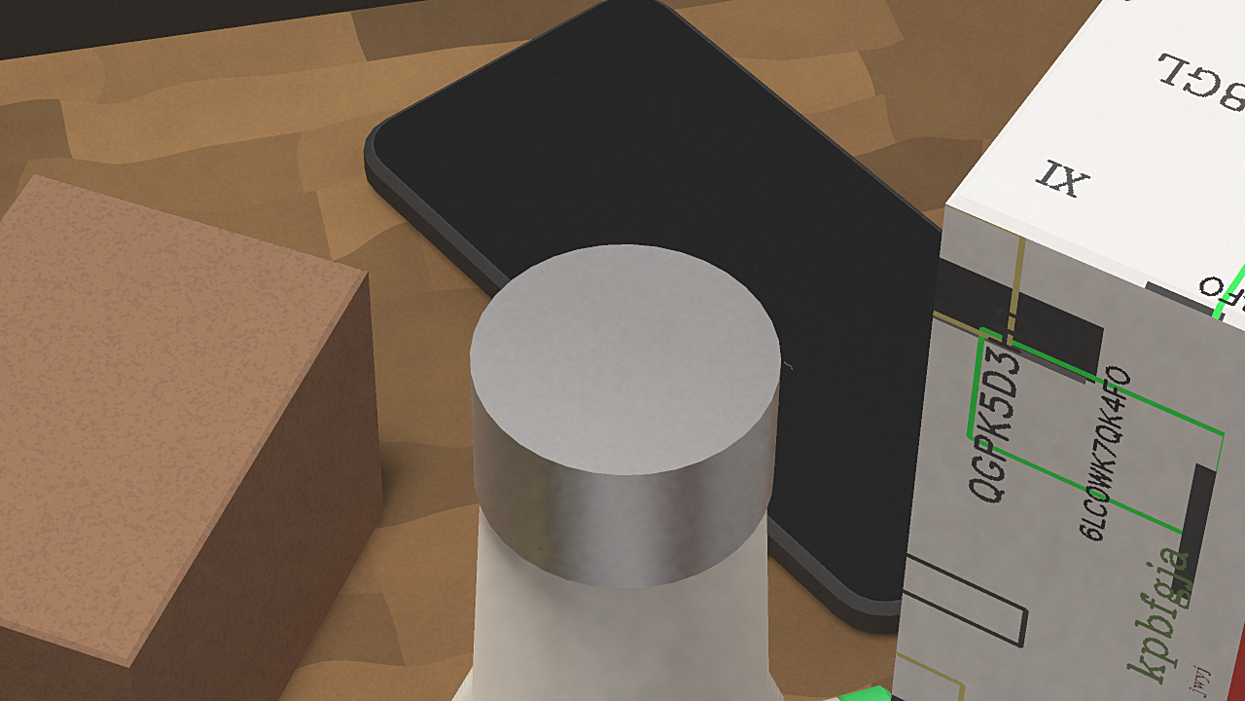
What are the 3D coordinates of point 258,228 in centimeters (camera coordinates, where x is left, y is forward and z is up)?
(7.0, 67.2, 2.3)

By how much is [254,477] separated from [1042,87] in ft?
0.894

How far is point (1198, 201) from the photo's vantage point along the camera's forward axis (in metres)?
0.291

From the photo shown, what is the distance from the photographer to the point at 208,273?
1.890 ft

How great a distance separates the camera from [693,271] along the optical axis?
34.7 centimetres

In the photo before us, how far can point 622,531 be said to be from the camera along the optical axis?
33.5cm

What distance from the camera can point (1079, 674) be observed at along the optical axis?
324 mm

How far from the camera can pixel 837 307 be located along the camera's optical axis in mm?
648

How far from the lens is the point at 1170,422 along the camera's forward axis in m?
0.294

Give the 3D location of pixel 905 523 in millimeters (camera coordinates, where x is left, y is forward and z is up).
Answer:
(-49, 614, -30)

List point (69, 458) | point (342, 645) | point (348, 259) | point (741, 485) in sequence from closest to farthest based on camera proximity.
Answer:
point (741, 485) < point (69, 458) < point (342, 645) < point (348, 259)

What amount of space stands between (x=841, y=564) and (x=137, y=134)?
0.573ft

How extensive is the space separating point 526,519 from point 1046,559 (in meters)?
0.053

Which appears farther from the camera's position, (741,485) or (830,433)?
(830,433)

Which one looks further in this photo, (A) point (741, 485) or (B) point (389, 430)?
(B) point (389, 430)

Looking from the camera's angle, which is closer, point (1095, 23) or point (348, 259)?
point (1095, 23)

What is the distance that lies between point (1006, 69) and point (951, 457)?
1.309 ft

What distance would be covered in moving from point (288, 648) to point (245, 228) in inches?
4.29

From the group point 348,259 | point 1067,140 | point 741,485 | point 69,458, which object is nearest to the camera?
point 1067,140

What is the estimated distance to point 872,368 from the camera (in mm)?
638

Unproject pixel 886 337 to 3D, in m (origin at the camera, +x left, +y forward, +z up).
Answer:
(-0.048, 0.643, 0.002)

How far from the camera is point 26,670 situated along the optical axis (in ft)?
1.752

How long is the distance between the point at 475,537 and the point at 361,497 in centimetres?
2.4
